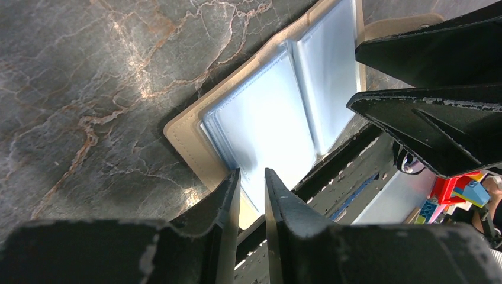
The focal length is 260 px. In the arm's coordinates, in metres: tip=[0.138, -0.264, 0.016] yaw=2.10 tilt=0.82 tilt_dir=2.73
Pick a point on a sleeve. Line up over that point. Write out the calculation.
Sleeve: pixel (266, 118)
Spot straight below the gripper: (246, 171)
Offset right in the image ≈ 0.015 m
Offset up in the image ≈ 0.031 m
Image right, in the arm's axes = (cos(yaw), sin(yaw)) = (cos(2.10), sin(2.10)) = (-0.505, 0.863)
Image up, in the arm's axes = (-sin(yaw), cos(yaw)) = (-0.863, -0.505)
Move = offset right × image right + offset up × image up = 0.015 × (-0.505, 0.863) + 0.031 × (-0.863, -0.505) = (-0.034, -0.003) m
Goal = tip + move = (0.138, -0.264) + (-0.034, -0.003) = (0.104, -0.267) m
Distance to move = √((-0.034)² + (-0.003)²) = 0.034 m
Lined up to begin with (within 0.02 m)? 0.034 ≥ 0.02, so no
